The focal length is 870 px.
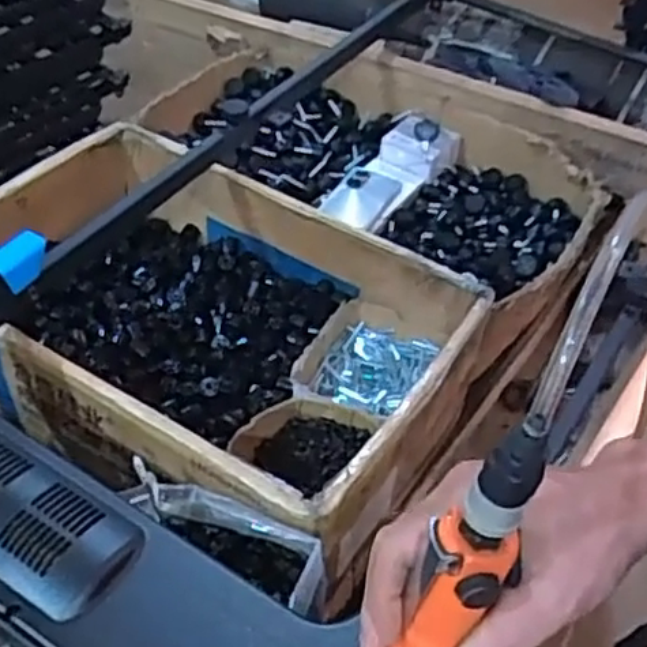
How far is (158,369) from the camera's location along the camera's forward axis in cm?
93.5

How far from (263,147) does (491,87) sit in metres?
0.322

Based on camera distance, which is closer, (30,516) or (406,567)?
(406,567)

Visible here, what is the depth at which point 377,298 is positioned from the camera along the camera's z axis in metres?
0.988

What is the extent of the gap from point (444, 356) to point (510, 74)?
53.7 centimetres

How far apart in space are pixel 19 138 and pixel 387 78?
4.290 feet

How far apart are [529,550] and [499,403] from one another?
26.11 inches

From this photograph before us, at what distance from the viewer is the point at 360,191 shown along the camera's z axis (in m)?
1.155

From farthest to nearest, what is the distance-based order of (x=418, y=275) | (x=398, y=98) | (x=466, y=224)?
(x=398, y=98) > (x=466, y=224) > (x=418, y=275)

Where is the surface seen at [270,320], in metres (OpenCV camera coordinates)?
(-0.062, -0.003, 1.009)

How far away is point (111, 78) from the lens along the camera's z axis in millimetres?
2031

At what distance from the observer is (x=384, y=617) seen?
42.0 centimetres

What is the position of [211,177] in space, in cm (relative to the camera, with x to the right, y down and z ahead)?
(-13.0, -16.9, 101.2)

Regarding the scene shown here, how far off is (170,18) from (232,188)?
497 mm

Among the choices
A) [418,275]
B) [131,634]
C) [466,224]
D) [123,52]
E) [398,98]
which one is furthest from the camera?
[123,52]

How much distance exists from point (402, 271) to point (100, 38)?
4.494 feet

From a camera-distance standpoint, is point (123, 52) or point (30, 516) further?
point (123, 52)

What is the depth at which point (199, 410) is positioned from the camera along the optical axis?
2.988 feet

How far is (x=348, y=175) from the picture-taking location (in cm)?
119.1

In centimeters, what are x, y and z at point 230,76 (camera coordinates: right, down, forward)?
(-13.8, -36.6, 129.4)

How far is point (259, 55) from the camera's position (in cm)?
132.6

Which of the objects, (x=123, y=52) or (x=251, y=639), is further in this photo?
(x=123, y=52)

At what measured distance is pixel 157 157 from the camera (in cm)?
104.4
